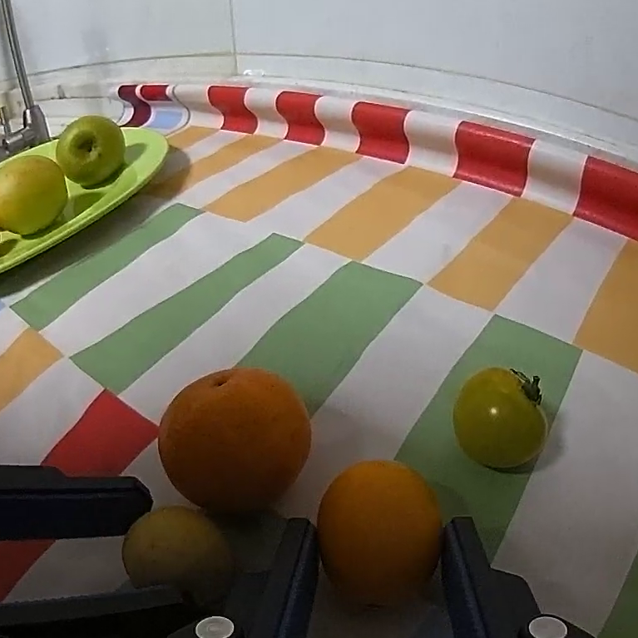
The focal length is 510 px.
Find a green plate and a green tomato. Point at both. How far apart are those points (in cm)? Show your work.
Green plate: at (123, 172), depth ~ 28.7 cm
Green tomato: at (499, 417), depth ~ 13.9 cm
Difference across the image ~ 25.4 cm
Depth difference = 28.7 - 13.9 = 14.8 cm
Straight-line distance = sqrt(difference across the image**2 + depth difference**2) = sqrt(25.4**2 + 14.8**2) = 29.4 cm
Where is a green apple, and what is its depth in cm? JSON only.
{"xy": [90, 149], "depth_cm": 26.8}
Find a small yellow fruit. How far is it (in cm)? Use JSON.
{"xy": [177, 555], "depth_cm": 10.8}
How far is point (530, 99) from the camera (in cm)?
25.1
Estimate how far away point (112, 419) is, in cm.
16.4
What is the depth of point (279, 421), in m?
0.13
